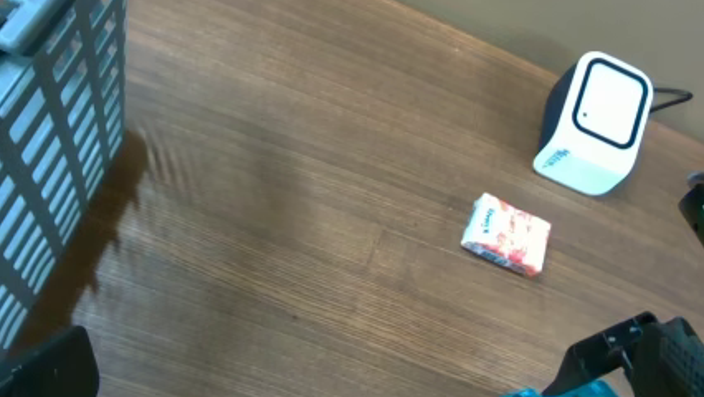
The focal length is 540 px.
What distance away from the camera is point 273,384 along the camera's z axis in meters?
0.426

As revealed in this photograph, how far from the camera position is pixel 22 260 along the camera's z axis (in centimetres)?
31.1

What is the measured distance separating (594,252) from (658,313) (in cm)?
8.6

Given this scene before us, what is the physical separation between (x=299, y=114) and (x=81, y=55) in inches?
10.45

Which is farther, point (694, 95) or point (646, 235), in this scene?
point (694, 95)

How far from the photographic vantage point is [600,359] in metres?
0.305

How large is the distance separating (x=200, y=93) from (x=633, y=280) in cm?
47.2

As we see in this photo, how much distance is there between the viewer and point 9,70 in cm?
18.4

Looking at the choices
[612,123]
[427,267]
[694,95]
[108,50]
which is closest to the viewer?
[108,50]

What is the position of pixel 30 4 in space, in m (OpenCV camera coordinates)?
(-0.113, -0.068, 0.187)

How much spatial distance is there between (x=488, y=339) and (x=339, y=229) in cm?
16.5

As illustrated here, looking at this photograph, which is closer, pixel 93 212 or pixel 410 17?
pixel 93 212

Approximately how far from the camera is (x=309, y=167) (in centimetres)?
50.7

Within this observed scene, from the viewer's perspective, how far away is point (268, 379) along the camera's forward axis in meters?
0.427

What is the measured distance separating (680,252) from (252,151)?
0.468 m

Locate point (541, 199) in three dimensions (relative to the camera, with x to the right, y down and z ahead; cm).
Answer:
(19.9, 0.1, 55.7)

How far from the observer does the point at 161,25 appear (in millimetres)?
529

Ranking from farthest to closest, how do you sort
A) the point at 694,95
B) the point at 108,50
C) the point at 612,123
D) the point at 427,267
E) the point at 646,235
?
the point at 694,95 → the point at 646,235 → the point at 612,123 → the point at 427,267 → the point at 108,50

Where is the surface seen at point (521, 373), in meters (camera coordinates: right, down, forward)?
(0.150, 0.153, 0.477)

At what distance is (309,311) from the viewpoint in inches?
17.90

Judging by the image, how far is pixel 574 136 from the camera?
20.51 inches

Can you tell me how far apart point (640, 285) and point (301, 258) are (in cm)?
34.9
